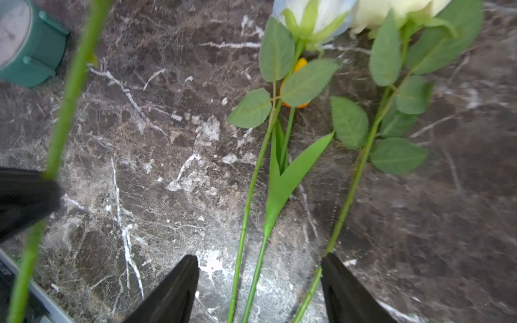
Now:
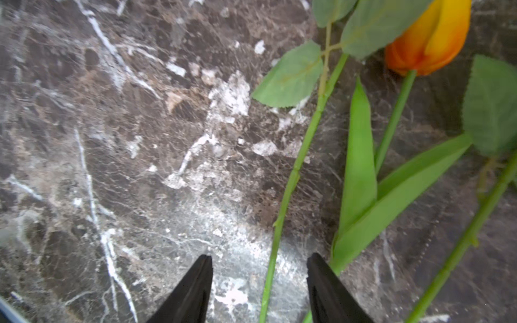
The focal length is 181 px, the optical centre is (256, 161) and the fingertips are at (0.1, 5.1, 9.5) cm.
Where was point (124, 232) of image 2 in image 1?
[138, 226]
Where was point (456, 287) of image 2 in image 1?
[356, 238]
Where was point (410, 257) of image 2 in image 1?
[325, 221]
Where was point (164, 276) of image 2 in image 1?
[164, 255]
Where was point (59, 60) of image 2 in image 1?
[106, 118]
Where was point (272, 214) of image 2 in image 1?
[236, 201]
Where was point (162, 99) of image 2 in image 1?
[167, 135]
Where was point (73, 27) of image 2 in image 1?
[116, 99]
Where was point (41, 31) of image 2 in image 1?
[97, 103]
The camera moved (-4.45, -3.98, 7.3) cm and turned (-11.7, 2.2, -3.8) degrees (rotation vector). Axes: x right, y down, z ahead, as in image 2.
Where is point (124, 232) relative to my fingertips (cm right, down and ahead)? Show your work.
In image 1: (138, 226)
Lens distortion: small
Without the rotation = (138, 226) rotated by (11.7, -2.2, 3.8) degrees = (131, 180)
Shift in y = 180 - 232 = -52 px
Pixels from centre = 180 - 161 = 19 px
Depth = (focal length · move down - pixels from centre · move ahead) / shift = (181 · (-3.98) - 19 · 7.3) / (-52) = (-720.38 - 138.7) / (-52) = -859.08 / (-52) = 16.5 cm
Right of the camera ≈ -12.1 cm
Down from the camera ≈ 6.0 cm
Offset = (right, down, depth) - fingertips = (-12.1, 6.0, 16.5) - (0.1, 5.1, 9.5) = (-12.2, 0.9, 7.0) cm
Between the fingers? no
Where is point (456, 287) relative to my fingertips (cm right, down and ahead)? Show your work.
In image 1: (356, 238)
Lens distortion: small
Without the rotation = (356, 238) rotated by (11.7, -2.2, 3.8) degrees = (337, 202)
Shift in x = 337 - 456 = -119 px
Pixels from centre = 337 - 256 = 81 px
Depth = (focal length · move right - pixels from centre · move ahead) / shift = (181 · (-4.45) - 81 · 7.3) / (-119) = (-805.45 - 591.3) / (-119) = -1396.75 / (-119) = 11.7 cm
Right of the camera ≈ 13.0 cm
Down from the camera ≈ 7.6 cm
Offset = (right, down, depth) - fingertips = (13.0, 7.6, 11.7) - (0.1, 5.1, 9.5) = (12.9, 2.5, 2.2) cm
Between the fingers? no
